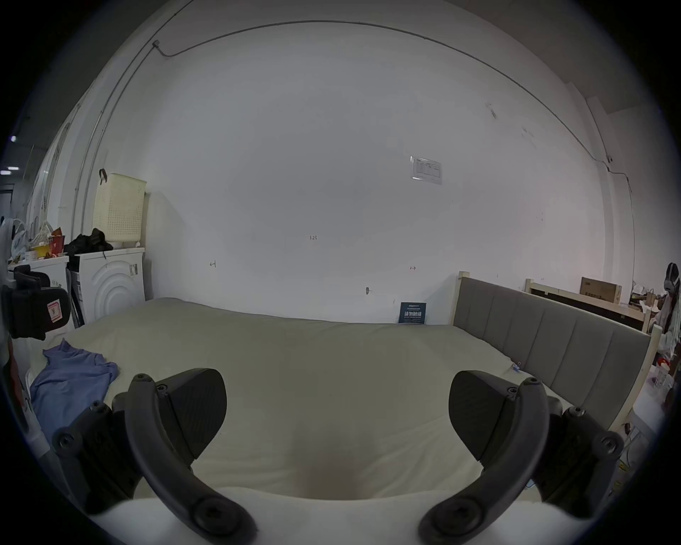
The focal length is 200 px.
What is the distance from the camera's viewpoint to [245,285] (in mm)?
1132

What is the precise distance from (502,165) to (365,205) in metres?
1.237

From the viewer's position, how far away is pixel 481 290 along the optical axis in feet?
2.947

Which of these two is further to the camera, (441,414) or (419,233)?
(419,233)

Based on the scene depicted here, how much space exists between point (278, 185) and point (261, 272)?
0.522 m

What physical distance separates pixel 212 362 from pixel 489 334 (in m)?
1.171

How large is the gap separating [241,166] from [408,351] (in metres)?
1.370

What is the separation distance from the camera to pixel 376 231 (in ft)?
3.730

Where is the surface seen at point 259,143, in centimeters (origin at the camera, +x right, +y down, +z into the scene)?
(-50.9, -81.3, 103.1)

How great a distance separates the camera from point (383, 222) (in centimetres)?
113.2

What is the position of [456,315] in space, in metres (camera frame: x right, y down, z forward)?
(0.717, 0.267, 1.102)

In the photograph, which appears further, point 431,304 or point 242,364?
point 431,304

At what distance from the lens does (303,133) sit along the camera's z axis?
1.039 metres

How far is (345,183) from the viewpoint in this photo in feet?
3.593

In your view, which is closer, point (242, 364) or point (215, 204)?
point (242, 364)

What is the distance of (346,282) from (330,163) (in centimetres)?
70.9

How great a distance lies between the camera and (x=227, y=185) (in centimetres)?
105.5

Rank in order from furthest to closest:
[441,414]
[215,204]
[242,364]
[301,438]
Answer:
1. [215,204]
2. [242,364]
3. [441,414]
4. [301,438]

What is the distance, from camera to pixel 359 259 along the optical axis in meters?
1.151

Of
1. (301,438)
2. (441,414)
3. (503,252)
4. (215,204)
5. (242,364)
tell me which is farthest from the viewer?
(503,252)

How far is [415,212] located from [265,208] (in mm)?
897

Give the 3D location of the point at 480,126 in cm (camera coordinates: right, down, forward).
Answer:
(111.0, -116.3, 106.3)

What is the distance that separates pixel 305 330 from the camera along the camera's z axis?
3.111 feet
